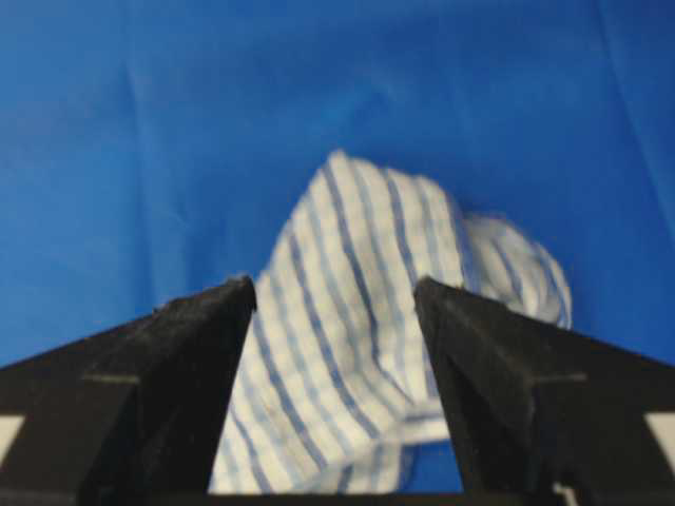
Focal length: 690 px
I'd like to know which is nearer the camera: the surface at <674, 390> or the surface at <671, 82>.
surface at <674, 390>
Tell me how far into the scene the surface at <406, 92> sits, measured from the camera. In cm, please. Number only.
39.4
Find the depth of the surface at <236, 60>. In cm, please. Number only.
41.2
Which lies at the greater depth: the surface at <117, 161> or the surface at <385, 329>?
surface at <117, 161>
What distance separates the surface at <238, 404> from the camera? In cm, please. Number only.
31.0
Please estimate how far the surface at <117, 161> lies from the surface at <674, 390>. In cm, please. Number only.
36.3
